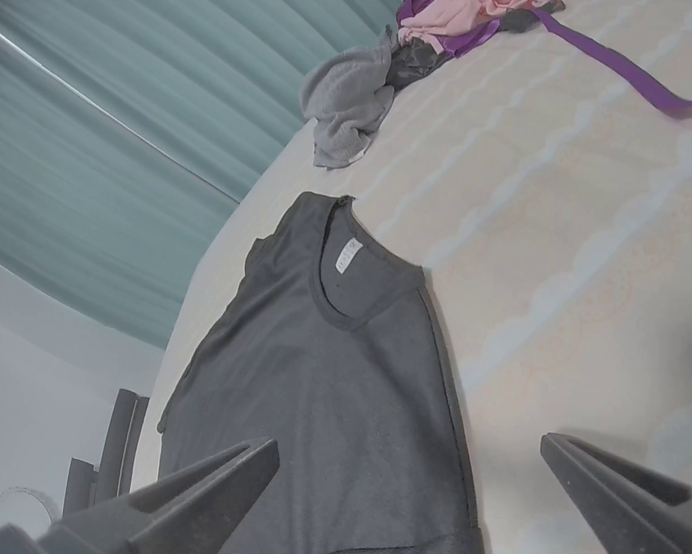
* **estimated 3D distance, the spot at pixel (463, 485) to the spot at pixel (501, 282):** 98 millimetres
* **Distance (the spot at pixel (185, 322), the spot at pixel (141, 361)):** 2035 millimetres
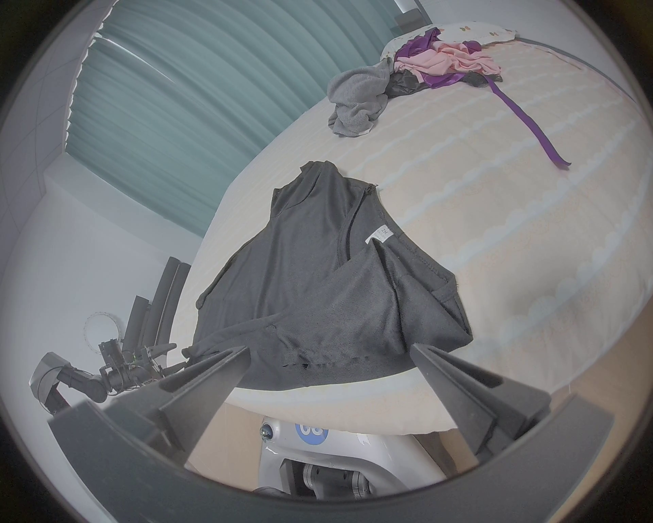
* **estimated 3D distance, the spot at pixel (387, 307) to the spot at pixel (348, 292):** 47 millimetres
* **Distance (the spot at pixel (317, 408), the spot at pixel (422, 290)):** 164 millimetres
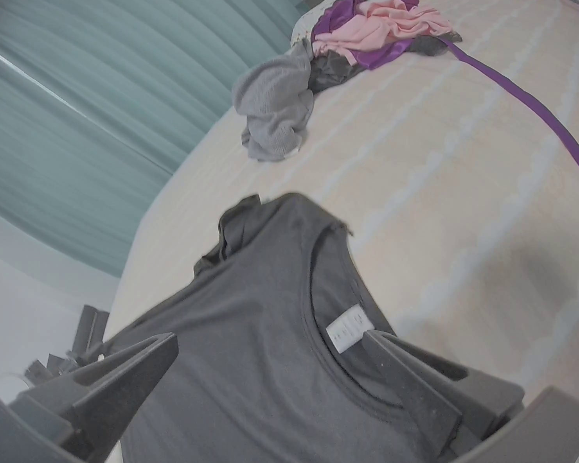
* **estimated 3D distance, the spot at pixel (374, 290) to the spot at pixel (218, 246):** 216 millimetres
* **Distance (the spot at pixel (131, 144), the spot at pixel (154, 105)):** 371 millimetres
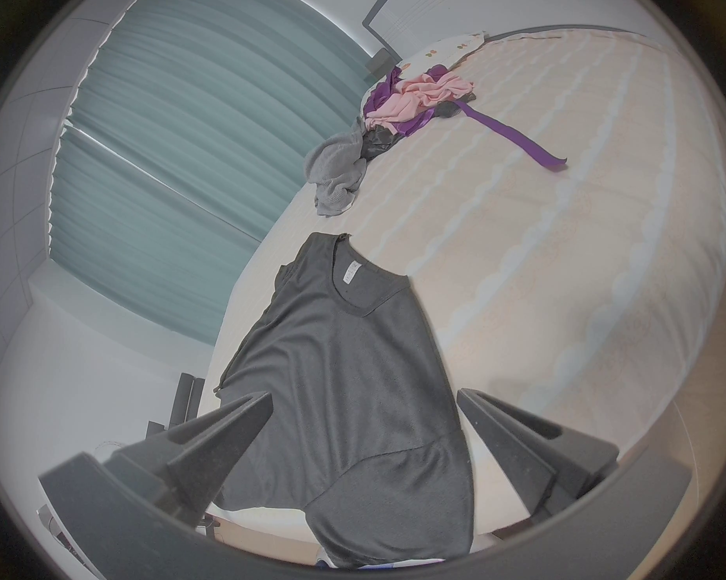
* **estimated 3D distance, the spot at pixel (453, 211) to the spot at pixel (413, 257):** 66 millimetres
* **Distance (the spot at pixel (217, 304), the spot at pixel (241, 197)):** 1270 millimetres
